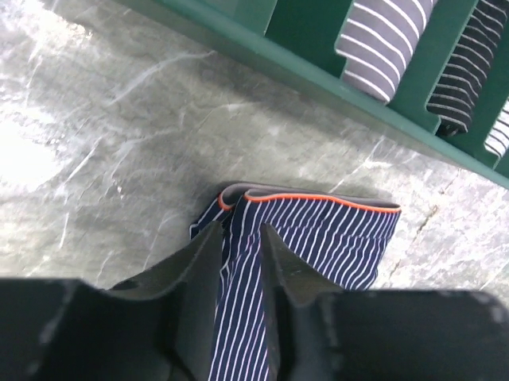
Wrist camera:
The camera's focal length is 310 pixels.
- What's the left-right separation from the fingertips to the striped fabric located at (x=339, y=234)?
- right by 0.07 meters
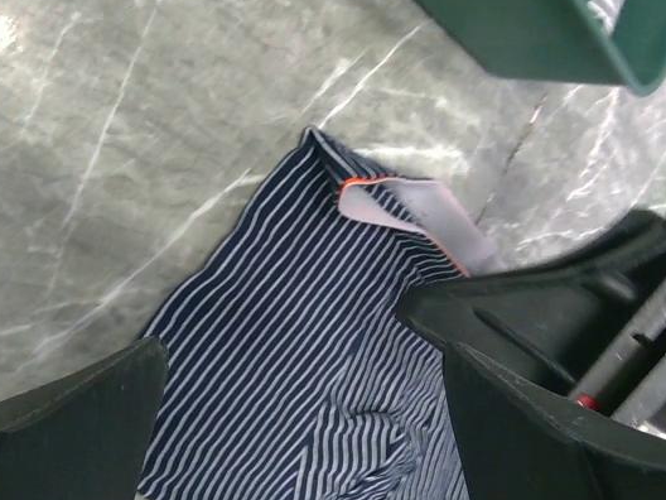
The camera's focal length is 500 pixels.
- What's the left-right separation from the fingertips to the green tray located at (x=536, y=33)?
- right by 0.10 meters
